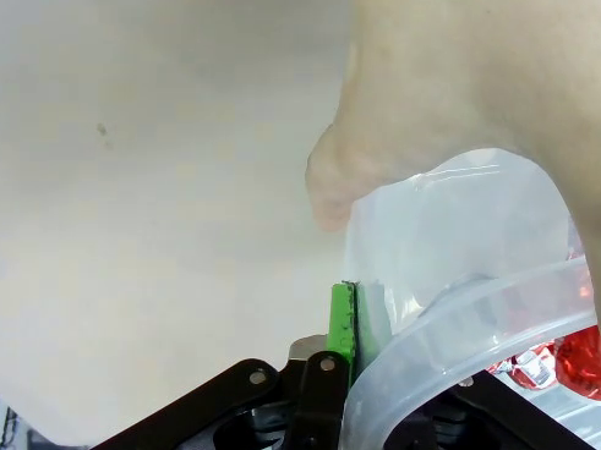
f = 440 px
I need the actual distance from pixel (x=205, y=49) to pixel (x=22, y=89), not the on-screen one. 5.6 inches
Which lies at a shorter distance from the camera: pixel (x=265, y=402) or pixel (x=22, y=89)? pixel (x=265, y=402)
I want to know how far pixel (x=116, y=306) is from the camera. 15.9 inches
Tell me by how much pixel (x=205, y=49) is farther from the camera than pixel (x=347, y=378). 7.0 inches
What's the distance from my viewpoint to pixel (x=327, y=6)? 11.0 inches
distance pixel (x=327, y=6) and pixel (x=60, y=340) 16.3 inches
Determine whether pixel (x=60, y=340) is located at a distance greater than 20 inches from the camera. nope
